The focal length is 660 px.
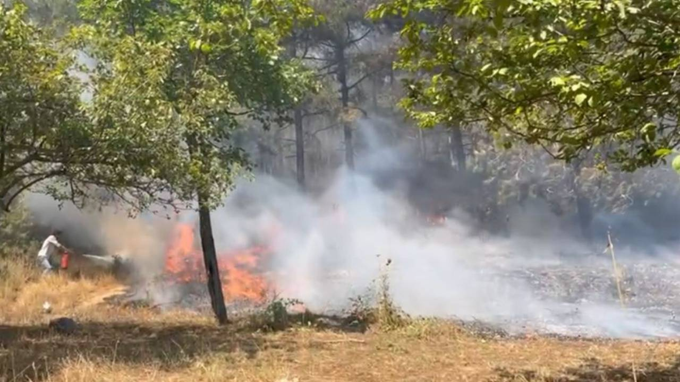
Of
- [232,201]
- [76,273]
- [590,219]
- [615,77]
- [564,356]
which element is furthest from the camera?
[590,219]

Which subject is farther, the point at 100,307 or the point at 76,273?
the point at 76,273

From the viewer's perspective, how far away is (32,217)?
19.6 meters

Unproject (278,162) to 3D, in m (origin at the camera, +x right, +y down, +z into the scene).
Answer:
(-4.15, -1.96, 44.69)

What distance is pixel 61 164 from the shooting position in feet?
25.7

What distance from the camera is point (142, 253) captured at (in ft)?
64.6

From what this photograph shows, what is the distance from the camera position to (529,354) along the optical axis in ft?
25.1

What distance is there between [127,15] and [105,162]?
3.66 metres

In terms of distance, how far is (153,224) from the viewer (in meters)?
21.7

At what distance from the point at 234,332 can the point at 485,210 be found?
24383mm

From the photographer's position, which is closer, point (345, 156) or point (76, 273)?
point (76, 273)

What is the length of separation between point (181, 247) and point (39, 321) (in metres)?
9.60

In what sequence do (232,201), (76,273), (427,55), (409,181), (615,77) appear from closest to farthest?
(615,77), (427,55), (76,273), (232,201), (409,181)

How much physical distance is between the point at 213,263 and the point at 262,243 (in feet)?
39.1

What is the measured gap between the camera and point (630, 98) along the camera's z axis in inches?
155

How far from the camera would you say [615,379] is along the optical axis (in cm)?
607

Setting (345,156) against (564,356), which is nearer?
(564,356)

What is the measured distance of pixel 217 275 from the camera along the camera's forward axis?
11016mm

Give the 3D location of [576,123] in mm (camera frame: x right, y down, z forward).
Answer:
(1853, -532, 5180)

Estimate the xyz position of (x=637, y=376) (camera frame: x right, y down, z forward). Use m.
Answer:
(2.77, 1.74, 6.15)

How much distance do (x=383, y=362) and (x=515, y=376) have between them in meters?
1.52

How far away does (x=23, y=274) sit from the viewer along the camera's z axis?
1577 centimetres

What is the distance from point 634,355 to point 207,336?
17.9 ft
